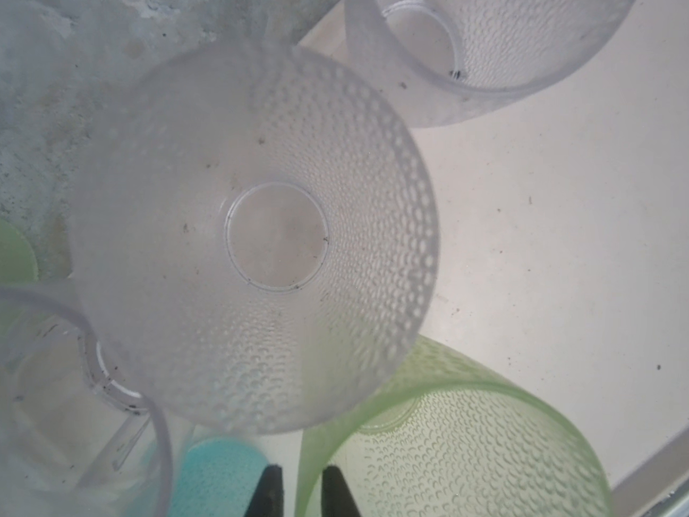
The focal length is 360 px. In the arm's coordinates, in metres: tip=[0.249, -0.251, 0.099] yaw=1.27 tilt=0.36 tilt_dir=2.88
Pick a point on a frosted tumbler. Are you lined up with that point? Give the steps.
Frosted tumbler: at (255, 230)
Going straight down, the gripper lands at: (302, 486)
Error right in the picture ≈ -0.023 m
Error up in the picture ≈ 0.064 m
Picture right, in the arm's axes = (cos(yaw), sin(yaw)) = (cos(1.27), sin(1.27)) = (0.296, 0.955)
Picture up, in the arm's axes = (-sin(yaw), cos(yaw)) = (-0.955, 0.296)
Move = error right × picture right + error up × picture up = -0.023 × (0.296, 0.955) + 0.064 × (-0.955, 0.296) = (-0.068, -0.003) m
Goal = tip + move = (0.249, -0.251) + (-0.068, -0.003) = (0.181, -0.254) m
Length of the move = √((-0.068)² + (-0.003)²) = 0.068 m
Lined up (within 0.02 m)? 0.068 ≥ 0.02, so no
